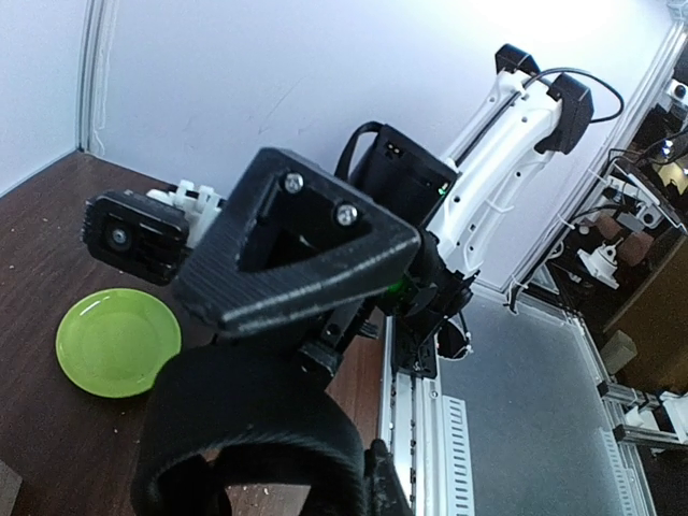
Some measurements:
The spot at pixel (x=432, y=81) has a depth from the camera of 546 millimeters.
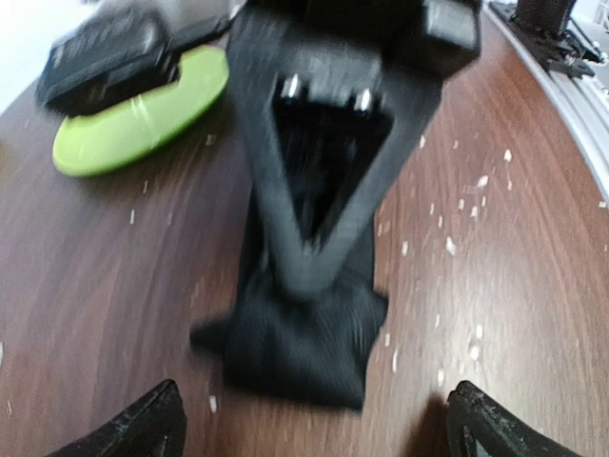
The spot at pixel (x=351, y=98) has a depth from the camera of 85 millimeters.
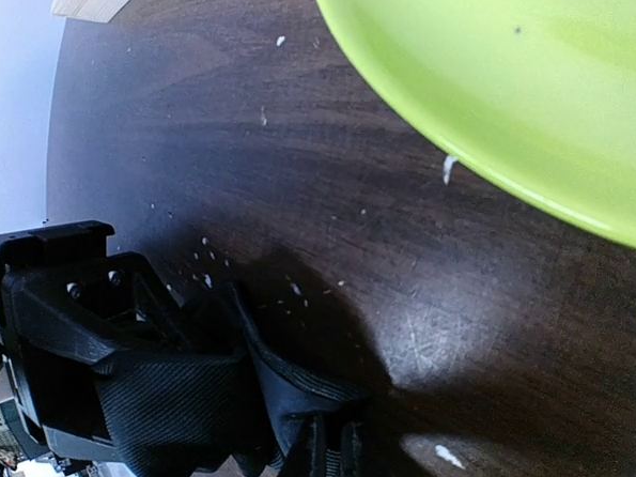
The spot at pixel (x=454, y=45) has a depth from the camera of 58 millimeters.
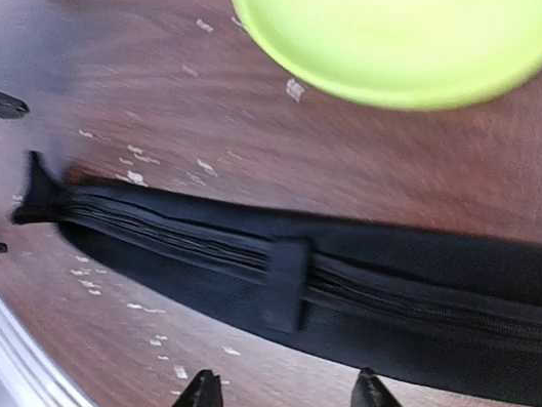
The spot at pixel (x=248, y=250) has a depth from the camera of 153 millimeters.
